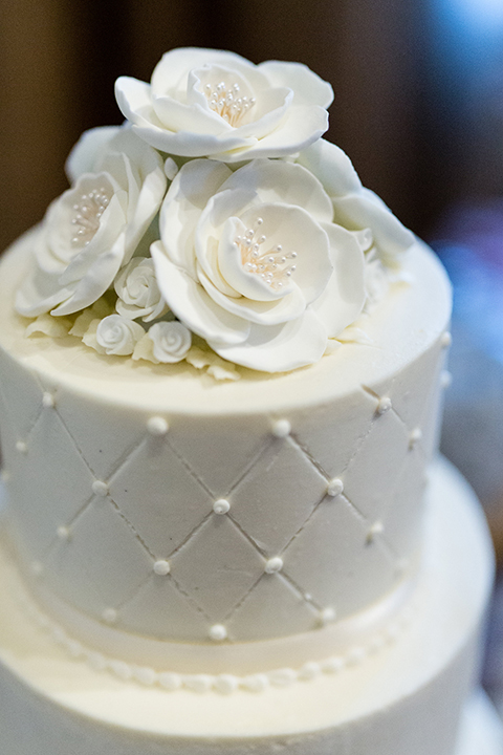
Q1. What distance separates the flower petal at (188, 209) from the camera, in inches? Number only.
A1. 14.6

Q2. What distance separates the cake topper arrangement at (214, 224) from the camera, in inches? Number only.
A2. 14.5

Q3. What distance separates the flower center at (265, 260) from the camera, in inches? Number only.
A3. 14.8

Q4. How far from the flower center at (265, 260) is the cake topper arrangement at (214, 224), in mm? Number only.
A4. 21

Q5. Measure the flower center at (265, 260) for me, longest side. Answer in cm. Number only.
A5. 2.2

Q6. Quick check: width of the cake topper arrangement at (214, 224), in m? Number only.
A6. 0.119

